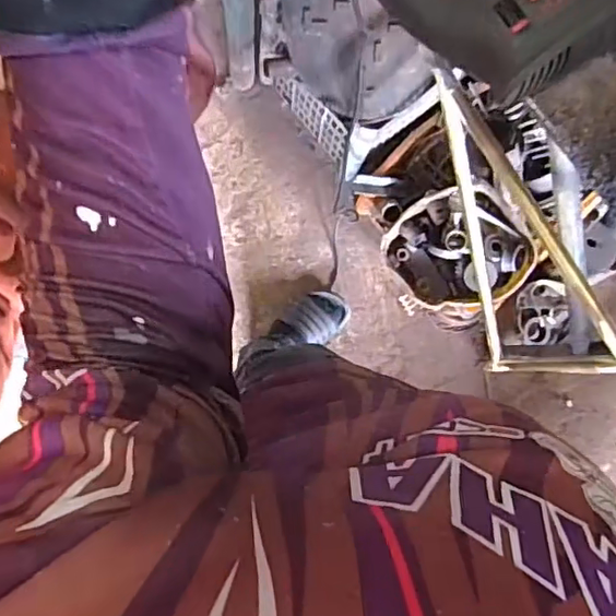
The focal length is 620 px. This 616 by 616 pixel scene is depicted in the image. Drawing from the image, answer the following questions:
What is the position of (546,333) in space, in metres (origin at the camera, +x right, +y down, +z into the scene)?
(0.487, 0.056, 1.252)

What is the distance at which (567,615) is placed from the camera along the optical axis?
0.224 metres

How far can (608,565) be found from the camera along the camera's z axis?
0.913 feet

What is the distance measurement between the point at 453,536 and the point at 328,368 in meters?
0.348

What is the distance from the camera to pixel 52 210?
277 mm

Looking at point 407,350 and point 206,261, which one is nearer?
point 206,261

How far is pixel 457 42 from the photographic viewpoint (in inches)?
17.07

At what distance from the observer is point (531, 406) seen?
52.06 inches

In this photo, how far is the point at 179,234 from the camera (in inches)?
11.33

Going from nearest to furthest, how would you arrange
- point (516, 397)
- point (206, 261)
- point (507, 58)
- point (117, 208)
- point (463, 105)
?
point (117, 208) < point (206, 261) < point (507, 58) < point (463, 105) < point (516, 397)

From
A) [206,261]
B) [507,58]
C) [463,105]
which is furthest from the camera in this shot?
[463,105]

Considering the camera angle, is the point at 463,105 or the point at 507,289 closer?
the point at 463,105

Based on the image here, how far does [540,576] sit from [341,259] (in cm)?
112.9

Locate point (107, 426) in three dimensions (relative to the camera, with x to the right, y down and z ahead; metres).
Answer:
(-0.072, 0.043, 0.225)

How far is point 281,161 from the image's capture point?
1.393 metres

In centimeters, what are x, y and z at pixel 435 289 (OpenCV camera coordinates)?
(25.6, -3.2, 124.9)

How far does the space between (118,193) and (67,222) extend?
2.6 cm

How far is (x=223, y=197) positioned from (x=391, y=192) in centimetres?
35.8

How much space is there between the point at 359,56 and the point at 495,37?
0.809m

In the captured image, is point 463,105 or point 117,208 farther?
point 463,105

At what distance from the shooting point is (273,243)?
1.354m

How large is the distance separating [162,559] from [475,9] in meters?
0.396

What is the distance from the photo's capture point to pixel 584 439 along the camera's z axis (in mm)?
1376
